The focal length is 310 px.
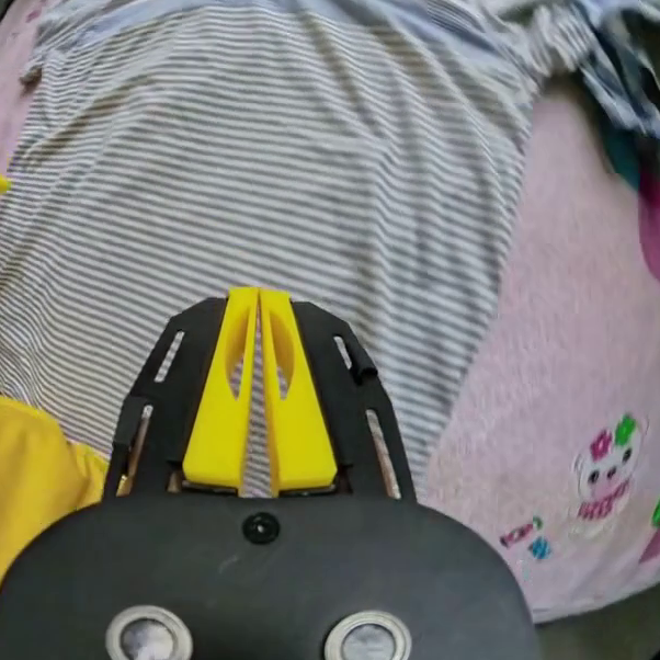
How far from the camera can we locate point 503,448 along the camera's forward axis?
0.220 m

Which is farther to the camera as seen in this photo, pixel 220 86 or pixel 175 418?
pixel 220 86

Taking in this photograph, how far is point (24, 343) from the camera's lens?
216 mm

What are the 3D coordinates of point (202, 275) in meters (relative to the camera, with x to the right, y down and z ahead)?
(-0.090, -0.038, 0.201)

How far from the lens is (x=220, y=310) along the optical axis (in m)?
0.096

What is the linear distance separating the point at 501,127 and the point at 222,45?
234 mm

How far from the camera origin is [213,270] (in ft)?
0.658

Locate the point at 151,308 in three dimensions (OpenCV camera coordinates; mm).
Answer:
(-134, -14, 205)

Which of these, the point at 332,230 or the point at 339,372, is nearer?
the point at 339,372

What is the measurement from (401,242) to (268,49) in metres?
0.183

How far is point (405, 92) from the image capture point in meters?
0.182

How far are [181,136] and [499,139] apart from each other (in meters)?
0.245

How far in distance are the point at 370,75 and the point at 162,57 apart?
0.607 feet

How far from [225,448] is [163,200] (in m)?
0.207

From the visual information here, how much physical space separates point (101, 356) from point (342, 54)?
0.316m

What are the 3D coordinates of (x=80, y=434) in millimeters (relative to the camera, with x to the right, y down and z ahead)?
(-229, 111, 222)

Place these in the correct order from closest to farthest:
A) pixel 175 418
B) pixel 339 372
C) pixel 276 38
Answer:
pixel 175 418 < pixel 339 372 < pixel 276 38

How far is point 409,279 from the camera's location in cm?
20.3

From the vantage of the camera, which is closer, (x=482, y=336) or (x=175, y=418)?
(x=175, y=418)

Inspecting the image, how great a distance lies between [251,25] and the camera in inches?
6.60

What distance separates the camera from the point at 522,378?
214 millimetres

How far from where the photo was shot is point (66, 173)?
19.4 centimetres

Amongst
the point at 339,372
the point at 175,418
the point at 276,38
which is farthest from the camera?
the point at 276,38
